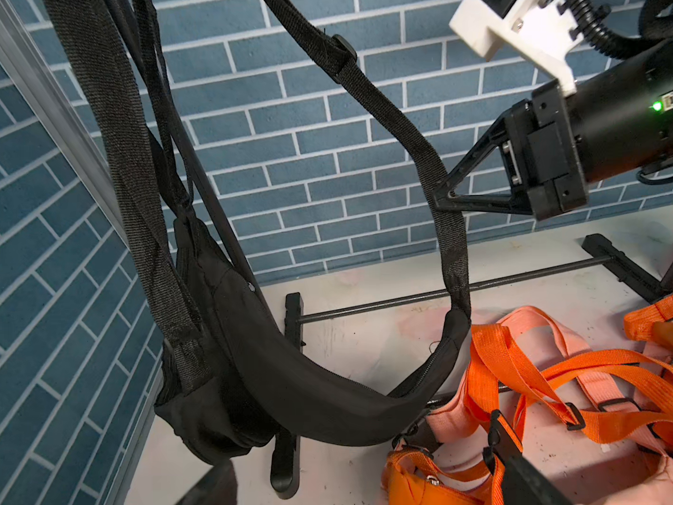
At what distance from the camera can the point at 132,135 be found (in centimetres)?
20.8

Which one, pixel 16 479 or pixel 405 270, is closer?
pixel 16 479

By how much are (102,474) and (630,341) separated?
29.59 inches

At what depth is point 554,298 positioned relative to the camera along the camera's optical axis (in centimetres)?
47.7

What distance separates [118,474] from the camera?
459 millimetres

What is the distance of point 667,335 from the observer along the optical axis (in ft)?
1.124

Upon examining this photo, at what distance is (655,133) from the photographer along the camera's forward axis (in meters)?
0.146

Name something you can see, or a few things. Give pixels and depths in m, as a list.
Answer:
- black bag [299, 394]: 0.227 m

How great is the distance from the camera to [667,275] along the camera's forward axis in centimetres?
42.4

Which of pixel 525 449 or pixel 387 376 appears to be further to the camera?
pixel 387 376

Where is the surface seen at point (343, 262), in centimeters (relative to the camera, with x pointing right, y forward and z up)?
(1.7, 66.7, -2.3)

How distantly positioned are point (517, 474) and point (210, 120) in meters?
0.569

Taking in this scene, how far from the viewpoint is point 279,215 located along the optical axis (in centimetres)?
60.3

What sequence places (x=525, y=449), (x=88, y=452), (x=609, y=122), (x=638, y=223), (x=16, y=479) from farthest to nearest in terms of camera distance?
(x=638, y=223) > (x=88, y=452) > (x=16, y=479) > (x=525, y=449) > (x=609, y=122)

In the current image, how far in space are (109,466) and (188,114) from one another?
0.489 meters

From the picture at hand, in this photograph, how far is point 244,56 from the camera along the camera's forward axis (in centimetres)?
49.3

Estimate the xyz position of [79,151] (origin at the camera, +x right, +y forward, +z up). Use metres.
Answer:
(-0.349, 0.494, 0.128)

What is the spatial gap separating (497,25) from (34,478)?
1.956ft
